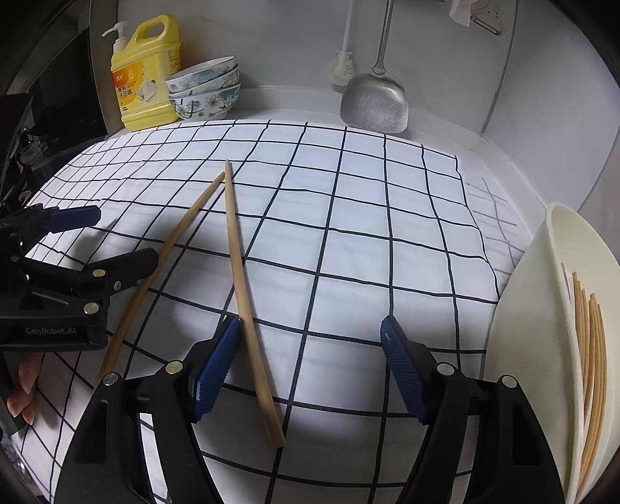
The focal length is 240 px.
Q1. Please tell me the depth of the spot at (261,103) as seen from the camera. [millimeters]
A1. 335

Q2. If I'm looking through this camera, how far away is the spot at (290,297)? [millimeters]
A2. 134

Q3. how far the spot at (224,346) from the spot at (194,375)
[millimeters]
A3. 24

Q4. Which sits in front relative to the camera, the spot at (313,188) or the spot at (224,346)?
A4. spot at (224,346)

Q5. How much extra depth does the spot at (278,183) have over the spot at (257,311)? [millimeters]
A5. 70

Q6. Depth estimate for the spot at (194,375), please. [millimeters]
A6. 67

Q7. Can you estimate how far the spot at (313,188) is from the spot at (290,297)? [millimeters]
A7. 104

